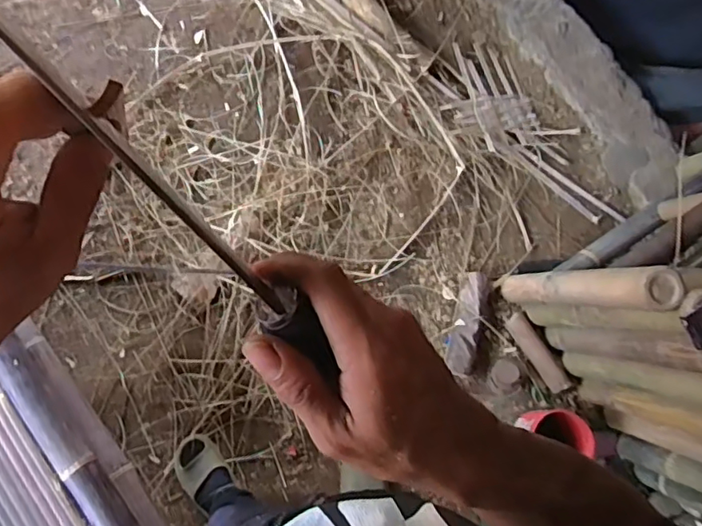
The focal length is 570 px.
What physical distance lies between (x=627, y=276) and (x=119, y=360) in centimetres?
116.4

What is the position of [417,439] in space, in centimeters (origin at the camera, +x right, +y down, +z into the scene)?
(3.1, 8.3, 26.7)

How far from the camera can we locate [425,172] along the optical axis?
1613 millimetres

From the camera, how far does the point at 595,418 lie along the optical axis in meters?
1.463

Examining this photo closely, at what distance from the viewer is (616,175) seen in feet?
5.264

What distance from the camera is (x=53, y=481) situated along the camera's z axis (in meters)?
1.035

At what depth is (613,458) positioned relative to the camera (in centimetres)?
142.0

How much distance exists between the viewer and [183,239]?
151.2 centimetres

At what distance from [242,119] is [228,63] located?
18.8 cm

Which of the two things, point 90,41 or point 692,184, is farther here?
point 90,41

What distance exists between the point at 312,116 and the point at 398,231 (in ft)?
1.362

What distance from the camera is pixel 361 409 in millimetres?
256

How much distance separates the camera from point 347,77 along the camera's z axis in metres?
1.669

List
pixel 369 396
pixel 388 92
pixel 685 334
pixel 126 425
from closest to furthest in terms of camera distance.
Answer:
pixel 369 396
pixel 685 334
pixel 126 425
pixel 388 92

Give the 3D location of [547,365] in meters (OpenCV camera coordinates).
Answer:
(0.496, 0.258, 1.446)

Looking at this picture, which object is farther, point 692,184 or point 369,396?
point 692,184

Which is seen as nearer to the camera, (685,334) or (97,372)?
(685,334)

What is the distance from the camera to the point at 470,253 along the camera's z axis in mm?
1551

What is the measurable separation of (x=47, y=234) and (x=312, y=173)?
134.5 centimetres

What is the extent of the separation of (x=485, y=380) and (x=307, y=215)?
63.7 centimetres

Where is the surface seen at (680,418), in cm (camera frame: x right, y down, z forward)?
(64.2, 30.4, 112.2)

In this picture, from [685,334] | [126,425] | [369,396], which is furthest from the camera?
[126,425]

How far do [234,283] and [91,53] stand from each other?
33.02 inches
